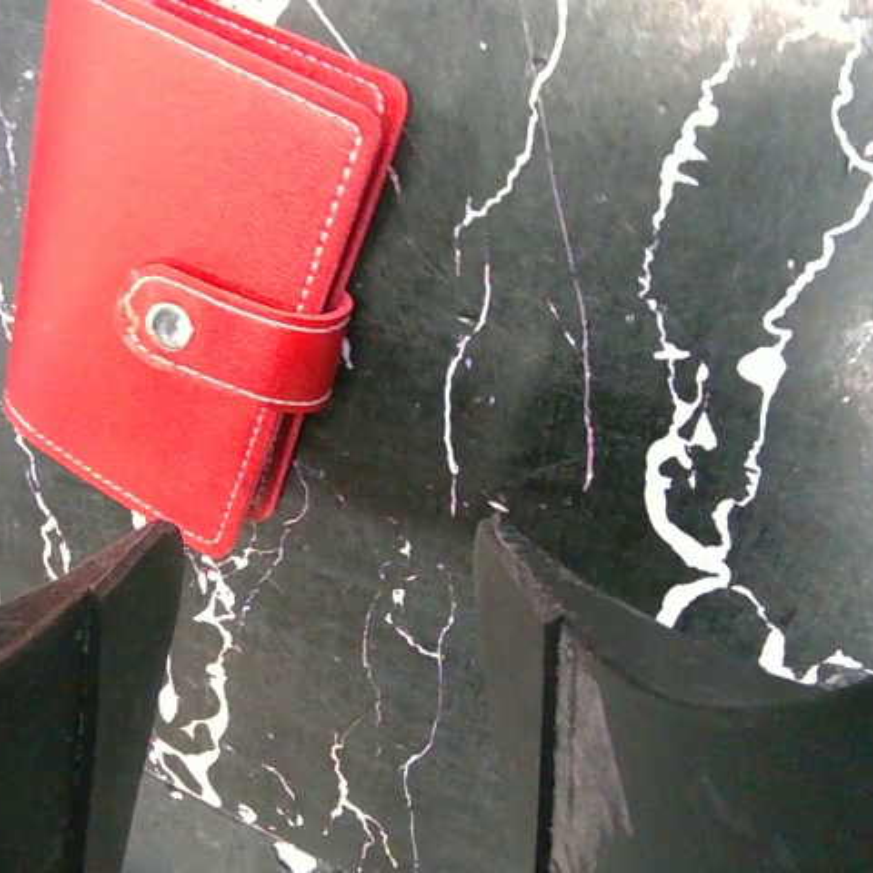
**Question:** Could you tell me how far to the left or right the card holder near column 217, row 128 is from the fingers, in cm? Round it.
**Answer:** left: 2

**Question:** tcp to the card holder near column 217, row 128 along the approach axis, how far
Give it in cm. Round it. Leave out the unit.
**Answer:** 5

